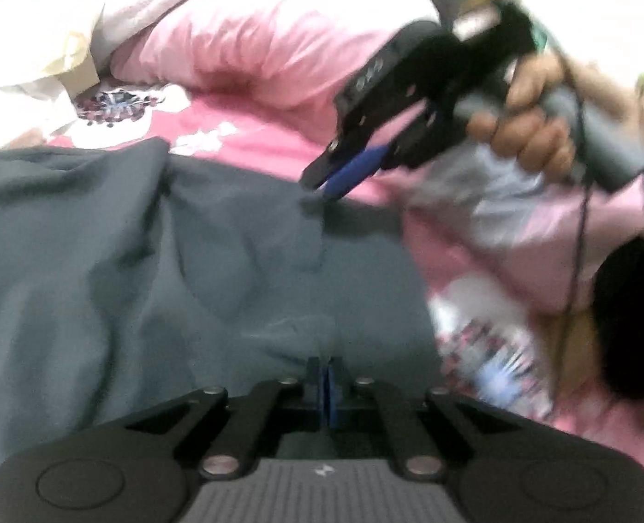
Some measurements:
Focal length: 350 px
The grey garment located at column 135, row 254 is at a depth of 8.0 inches.
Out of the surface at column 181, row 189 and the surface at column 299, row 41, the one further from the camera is the surface at column 299, row 41.
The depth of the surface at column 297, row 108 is 15.7 inches.
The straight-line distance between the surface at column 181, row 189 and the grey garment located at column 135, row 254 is 2.7 inches.
